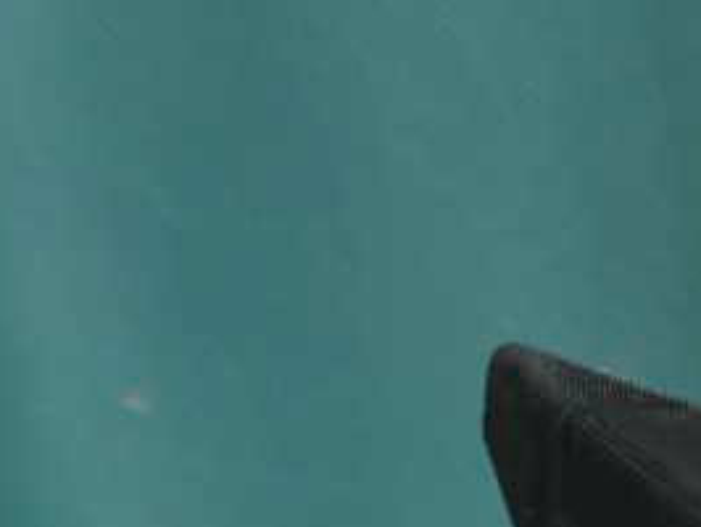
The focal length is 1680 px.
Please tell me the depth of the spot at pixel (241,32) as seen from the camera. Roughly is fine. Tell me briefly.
The depth is 0.25 meters.
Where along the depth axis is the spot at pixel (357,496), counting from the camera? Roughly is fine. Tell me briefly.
It's about 0.24 meters away.
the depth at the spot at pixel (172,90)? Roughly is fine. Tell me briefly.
It's roughly 0.24 meters from the lens.
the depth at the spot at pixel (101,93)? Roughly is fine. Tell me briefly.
About 0.24 meters from the camera.
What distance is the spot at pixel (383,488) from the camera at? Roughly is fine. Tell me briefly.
Estimated at 0.24 meters.
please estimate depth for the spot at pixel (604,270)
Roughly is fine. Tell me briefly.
0.24 meters, roughly.
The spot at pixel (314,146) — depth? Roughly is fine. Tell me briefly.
I'd estimate 0.24 meters.
